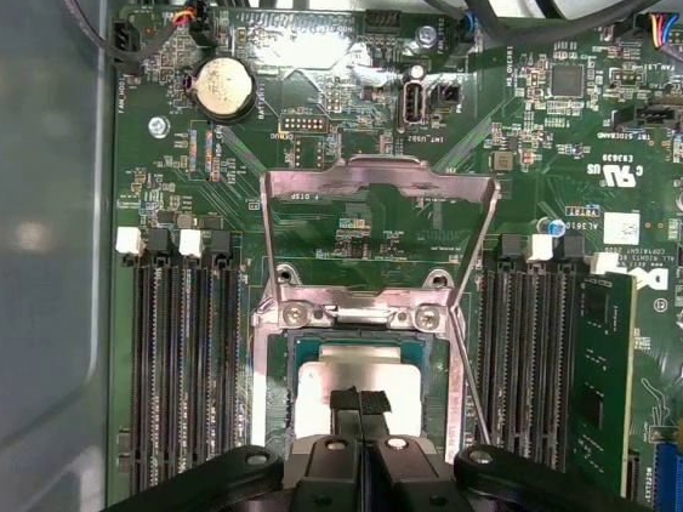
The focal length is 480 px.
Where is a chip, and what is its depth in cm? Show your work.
Position in the image: (565, 75)
Edge pixels: (551, 81), (582, 81)
Size in pixels = 582 - 551 = 31 px
Physical size ~ 1.2 cm
Distance from the camera = focal length * physical size / size in pixels = 480 * 1.2 / 31 = 18.6 cm
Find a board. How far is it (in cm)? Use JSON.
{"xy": [533, 118], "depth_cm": 17.5}
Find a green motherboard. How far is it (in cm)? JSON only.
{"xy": [365, 199], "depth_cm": 17.4}
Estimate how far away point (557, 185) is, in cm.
17.5
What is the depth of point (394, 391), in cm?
16.5
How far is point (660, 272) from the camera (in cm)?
17.6
